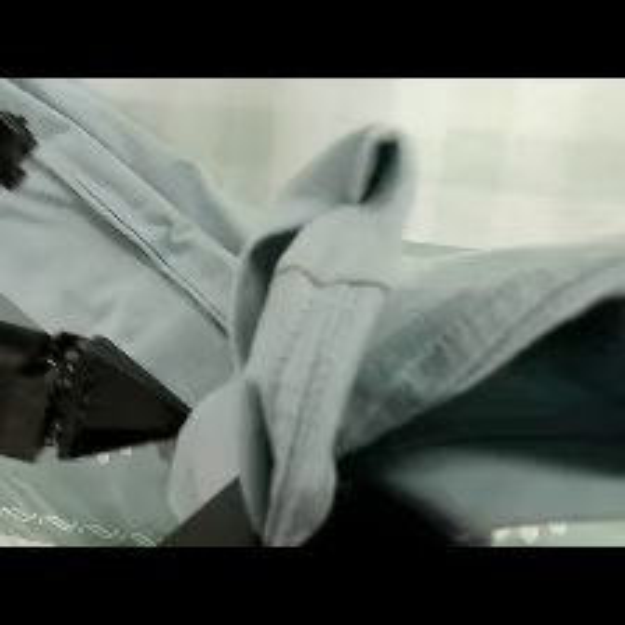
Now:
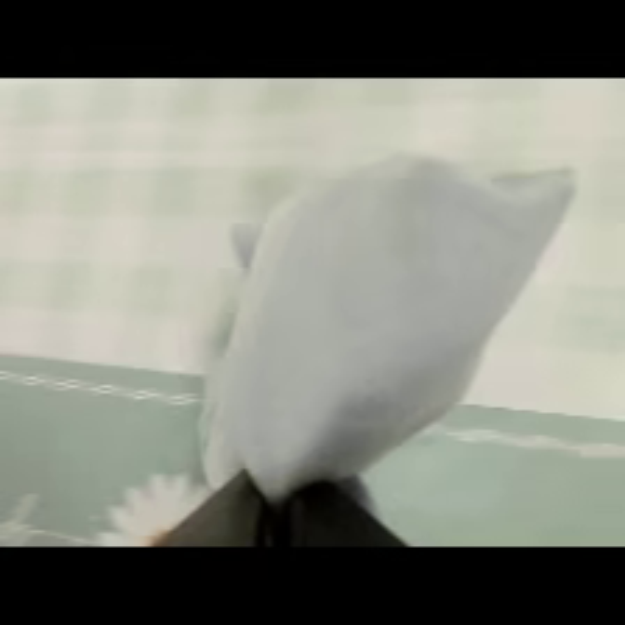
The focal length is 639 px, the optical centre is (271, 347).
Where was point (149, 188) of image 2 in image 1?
out of view
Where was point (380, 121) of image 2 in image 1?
out of view
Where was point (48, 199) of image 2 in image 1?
out of view
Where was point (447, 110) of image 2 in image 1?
out of view
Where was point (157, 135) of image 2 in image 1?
out of view
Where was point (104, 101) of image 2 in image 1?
out of view
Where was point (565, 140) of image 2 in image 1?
out of view
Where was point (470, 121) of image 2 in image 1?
out of view
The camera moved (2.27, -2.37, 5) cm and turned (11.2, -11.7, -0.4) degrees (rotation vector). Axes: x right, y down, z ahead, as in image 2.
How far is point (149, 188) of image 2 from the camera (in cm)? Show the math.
Same point in image 1: out of view, so can't triangulate
Estimated depth ≈ 50.5 cm
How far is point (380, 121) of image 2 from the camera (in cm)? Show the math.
Same point in image 1: out of view, so can't triangulate
Estimated depth ≈ 43.3 cm
